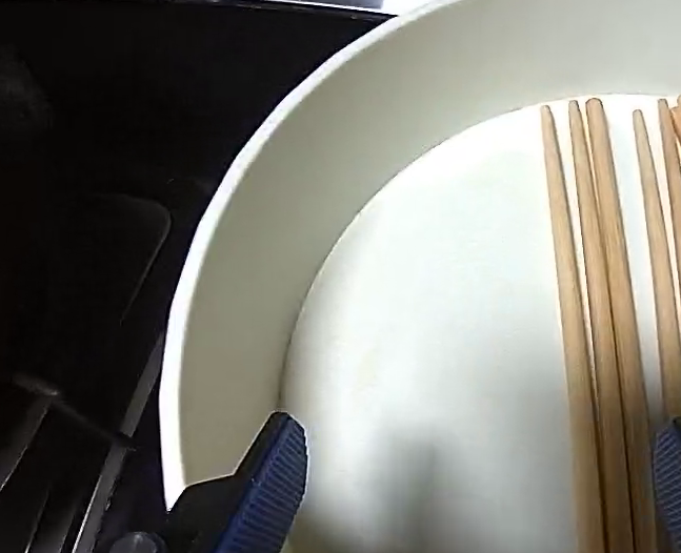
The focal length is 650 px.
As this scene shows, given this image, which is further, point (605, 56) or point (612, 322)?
point (605, 56)

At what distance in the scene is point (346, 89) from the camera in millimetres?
189

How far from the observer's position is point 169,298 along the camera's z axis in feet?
0.80

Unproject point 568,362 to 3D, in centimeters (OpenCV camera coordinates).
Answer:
(6.7, 2.6, 18.3)

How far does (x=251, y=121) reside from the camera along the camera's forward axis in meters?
0.29

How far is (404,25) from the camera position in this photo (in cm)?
18.9

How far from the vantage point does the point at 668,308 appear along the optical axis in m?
0.18

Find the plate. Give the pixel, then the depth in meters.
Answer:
(229, 293), 0.166 meters

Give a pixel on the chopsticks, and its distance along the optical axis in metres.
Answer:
(627, 397), 0.174 metres

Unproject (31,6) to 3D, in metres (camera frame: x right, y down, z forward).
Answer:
(-0.229, -0.183, 0.393)

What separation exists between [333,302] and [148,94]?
6.99 inches

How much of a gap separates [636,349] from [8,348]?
7.28 inches

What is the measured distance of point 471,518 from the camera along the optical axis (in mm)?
167

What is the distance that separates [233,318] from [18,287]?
0.07 metres

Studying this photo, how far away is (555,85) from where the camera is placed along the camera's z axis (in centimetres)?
22.8

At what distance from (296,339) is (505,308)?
66 millimetres

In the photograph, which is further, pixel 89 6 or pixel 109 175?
pixel 89 6

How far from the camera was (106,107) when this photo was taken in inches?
12.41

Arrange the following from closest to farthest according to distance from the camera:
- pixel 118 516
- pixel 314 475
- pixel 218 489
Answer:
pixel 218 489, pixel 314 475, pixel 118 516
